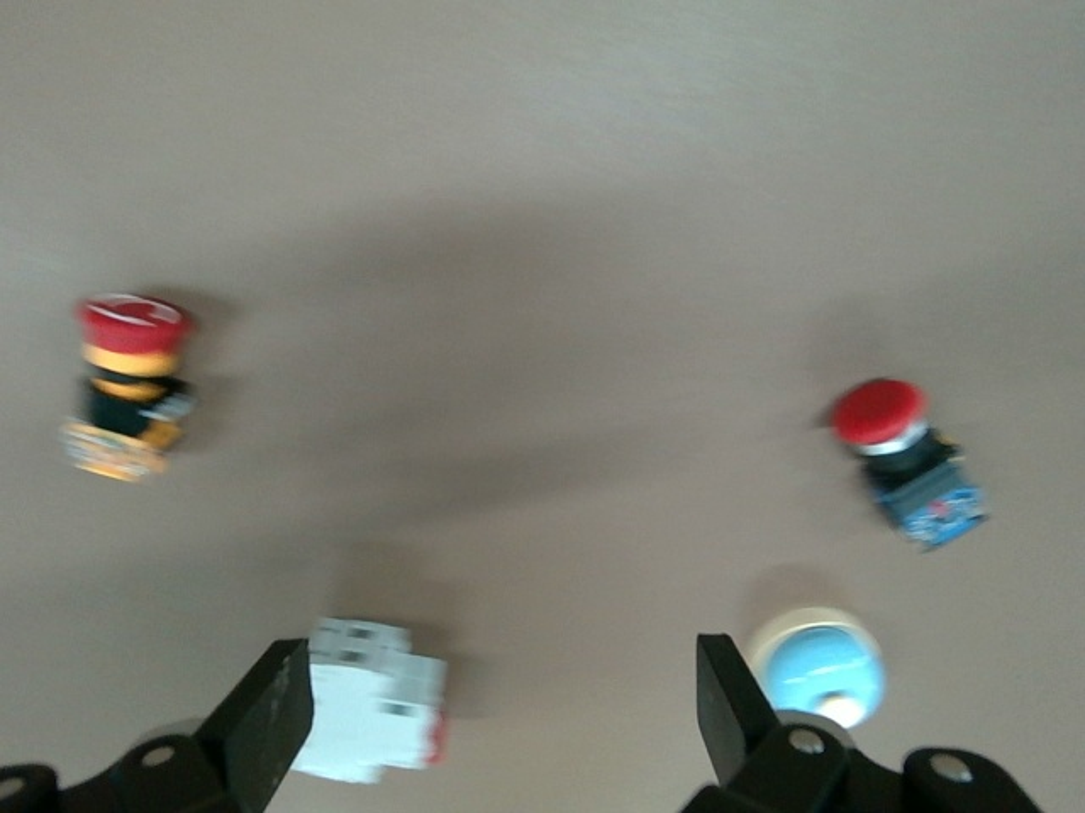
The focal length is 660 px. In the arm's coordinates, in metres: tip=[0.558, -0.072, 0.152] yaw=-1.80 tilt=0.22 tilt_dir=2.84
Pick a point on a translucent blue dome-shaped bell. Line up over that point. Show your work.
Translucent blue dome-shaped bell: at (816, 661)
Spot straight below the gripper: (524, 424)
Gap right in the image ≈ 0.144 m
Gap up in the image ≈ -0.120 m
Image right, in the arm's axes = (cos(yaw), sin(yaw)) = (cos(-1.80), sin(-1.80)) = (-0.227, -0.974)
Image up, in the arm's axes = (-sin(yaw), cos(yaw)) = (0.974, -0.227)
Move = gap right * image right + gap up * image up = 0.144 * (-0.227, -0.974) + (-0.120) * (0.974, -0.227) = (-0.150, -0.113) m
Target = tip + move = (0.558, -0.072) + (-0.150, -0.113) = (0.408, -0.185) m
Length of the move = sqrt((-0.150)^2 + (-0.113)^2) = 0.188 m
Lined up to begin with (within 0.02 m)? 0.188 >= 0.02, so no
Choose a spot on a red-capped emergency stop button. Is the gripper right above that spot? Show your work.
Red-capped emergency stop button: at (884, 410)
Spot straight below the gripper: (524, 424)
Gap right in the image ≈ 0.158 m
Gap up in the image ≈ 0.012 m
Image right, in the arm's axes = (cos(yaw), sin(yaw)) = (cos(-1.80), sin(-1.80)) = (-0.227, -0.974)
Image up, in the arm's axes = (-sin(yaw), cos(yaw)) = (0.974, -0.227)
Move = gap right * image right + gap up * image up = 0.158 * (-0.227, -0.974) + 0.012 * (0.974, -0.227) = (-0.024, -0.157) m
Target = tip + move = (0.558, -0.072) + (-0.024, -0.157) = (0.534, -0.229) m
Length of the move = sqrt((-0.024)^2 + (-0.157)^2) = 0.159 m
Lined up (within 0.02 m)? 0.159 >= 0.02, so no
